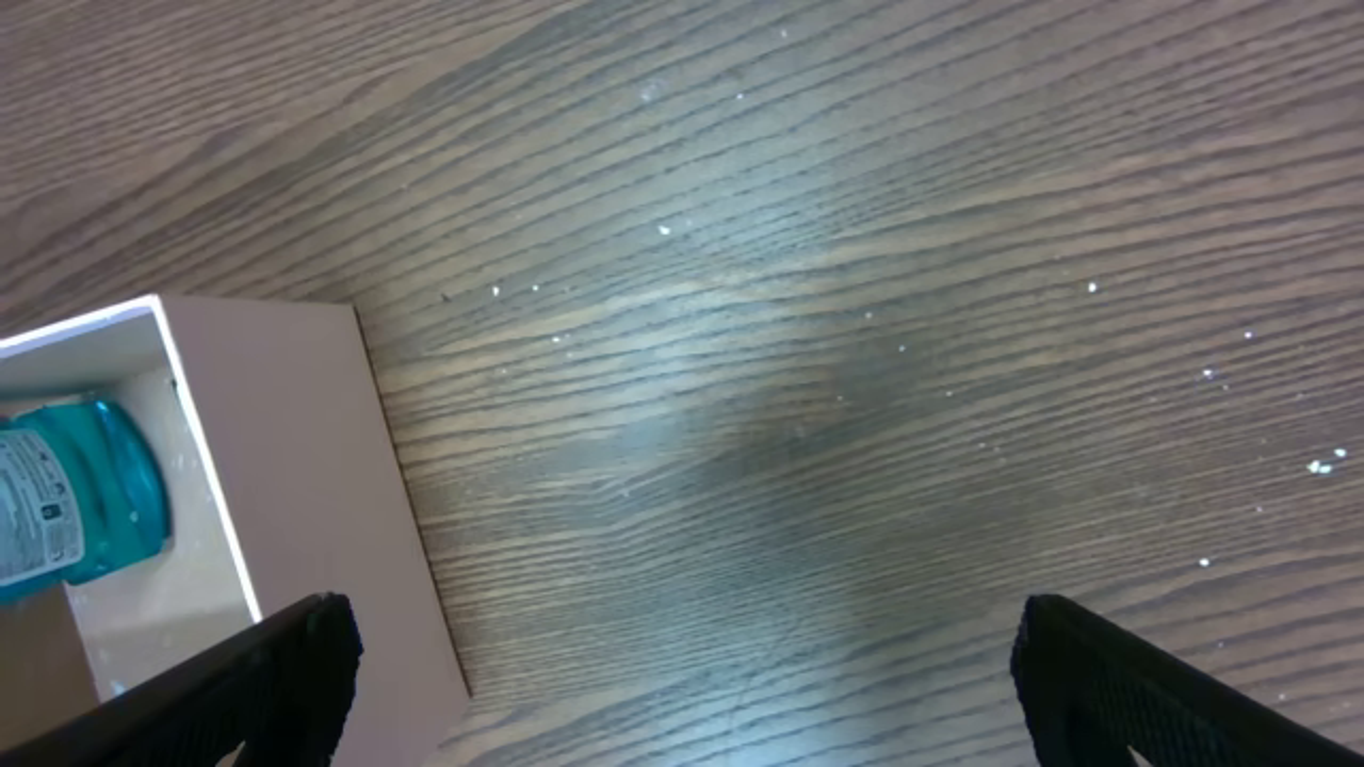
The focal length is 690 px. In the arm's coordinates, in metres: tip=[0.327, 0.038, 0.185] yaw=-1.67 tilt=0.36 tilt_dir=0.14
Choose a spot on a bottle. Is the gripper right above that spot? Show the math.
Bottle: at (82, 491)
Spot straight below the gripper: (721, 428)
Gap right in the picture ≈ -0.261 m
Gap up in the picture ≈ -0.026 m
Picture right, in the arm's axes = (cos(yaw), sin(yaw)) = (cos(-1.67), sin(-1.67)) = (-0.099, -0.995)
Picture up, in the arm's axes = (-sin(yaw), cos(yaw)) = (0.995, -0.099)
Move = gap right · picture right + gap up · picture up = -0.261 · (-0.099, -0.995) + (-0.026) · (0.995, -0.099) = (0.000, 0.262) m
New position = tip + move = (0.327, 0.038) + (0.000, 0.262) = (0.327, 0.300) m
Distance to move = √(0.000² + 0.262²) = 0.262 m
Lined up (within 0.02 m)? 0.262 ≥ 0.02, so no
